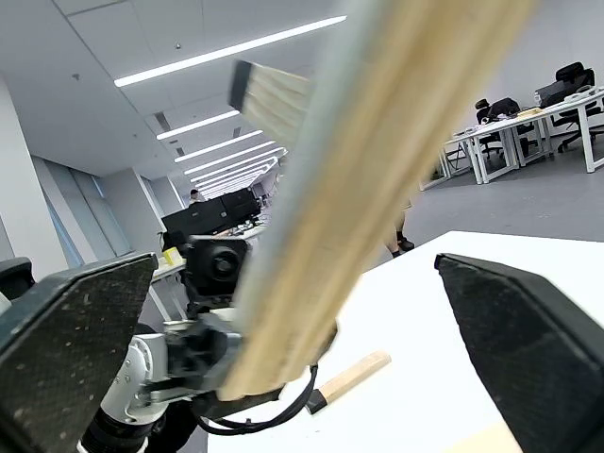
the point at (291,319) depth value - 0.120 metres
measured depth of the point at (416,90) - 0.076 metres
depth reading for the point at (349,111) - 0.077 metres
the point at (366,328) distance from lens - 0.507 metres
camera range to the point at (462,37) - 0.072 metres
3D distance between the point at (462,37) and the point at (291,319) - 0.106 metres
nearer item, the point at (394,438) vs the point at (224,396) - The point at (224,396)
